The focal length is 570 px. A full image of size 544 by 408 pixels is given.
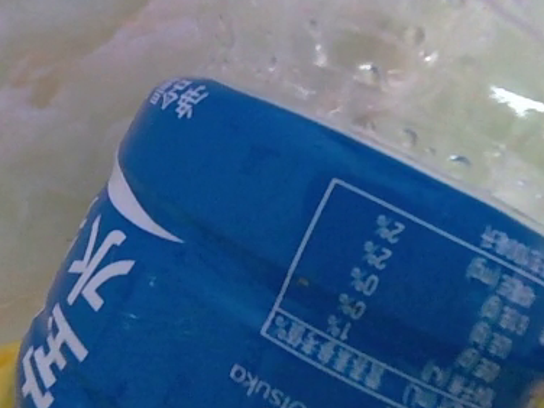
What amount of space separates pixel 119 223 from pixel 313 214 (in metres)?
0.022

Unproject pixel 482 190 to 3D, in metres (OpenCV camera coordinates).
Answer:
(0.045, -0.003, 0.124)

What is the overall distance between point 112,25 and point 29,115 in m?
0.023

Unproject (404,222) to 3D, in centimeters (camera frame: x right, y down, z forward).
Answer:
(1.3, 0.2, 5.6)

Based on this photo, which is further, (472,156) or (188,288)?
(472,156)

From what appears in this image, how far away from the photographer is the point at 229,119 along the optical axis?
60 millimetres

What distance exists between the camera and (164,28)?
4.24 inches

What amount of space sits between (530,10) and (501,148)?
3.1cm

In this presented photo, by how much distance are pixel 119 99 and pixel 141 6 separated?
1.9 cm

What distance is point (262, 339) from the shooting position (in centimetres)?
5.5

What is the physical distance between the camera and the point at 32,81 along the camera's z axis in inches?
4.08

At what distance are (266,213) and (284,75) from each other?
0.061 meters

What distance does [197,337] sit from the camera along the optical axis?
0.185 ft

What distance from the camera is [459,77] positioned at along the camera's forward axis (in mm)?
118

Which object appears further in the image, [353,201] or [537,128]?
[537,128]

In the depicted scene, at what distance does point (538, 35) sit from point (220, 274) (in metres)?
0.101

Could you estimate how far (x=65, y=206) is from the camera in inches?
4.22

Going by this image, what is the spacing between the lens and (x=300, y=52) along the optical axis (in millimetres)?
111

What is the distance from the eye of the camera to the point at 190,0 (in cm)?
10.8

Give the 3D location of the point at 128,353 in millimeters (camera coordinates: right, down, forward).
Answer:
(-15, 15, 59)
